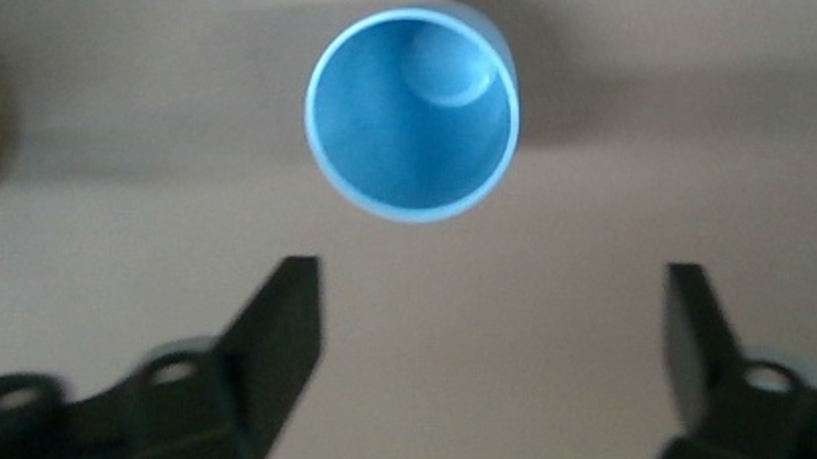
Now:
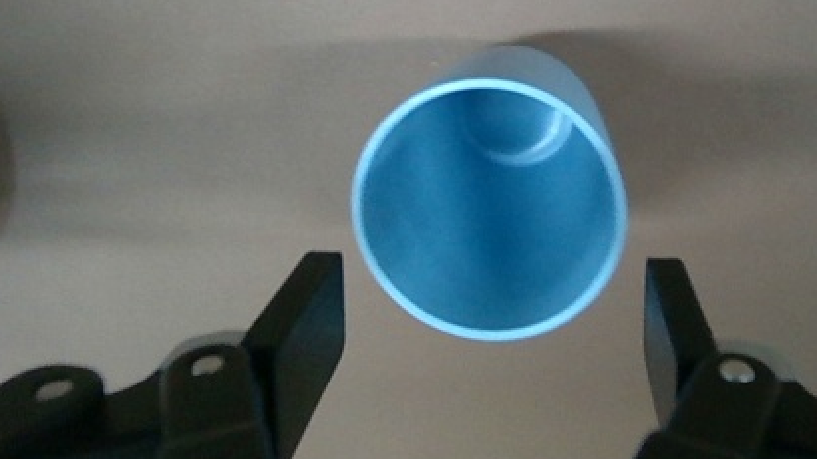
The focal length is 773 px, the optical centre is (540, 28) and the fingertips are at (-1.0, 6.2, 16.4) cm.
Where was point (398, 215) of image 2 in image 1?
[340, 114]
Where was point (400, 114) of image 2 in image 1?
[341, 40]
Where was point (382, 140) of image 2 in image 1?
[327, 61]
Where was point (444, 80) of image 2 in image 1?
[376, 16]
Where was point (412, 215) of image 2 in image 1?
[351, 114]
